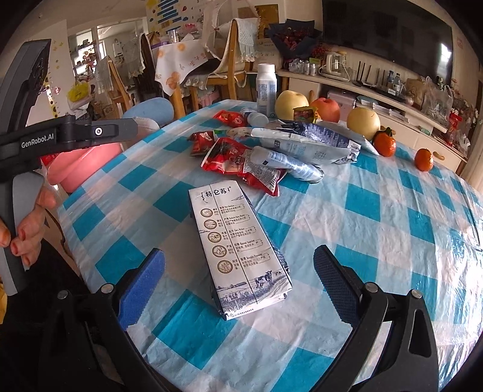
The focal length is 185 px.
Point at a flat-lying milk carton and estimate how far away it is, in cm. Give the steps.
Location: (238, 253)
Edge pixels: (205, 255), (269, 239)
Apparent size = √((269 - 205)² + (255 - 239)²) = 66 px
Physical size ≈ 5.5 cm
Depth = focal length × physical size / apparent size = 185 × 5.5 / 66 = 15.4 cm
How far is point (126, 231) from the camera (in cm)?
19.9
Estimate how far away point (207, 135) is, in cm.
31.5
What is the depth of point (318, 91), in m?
1.133
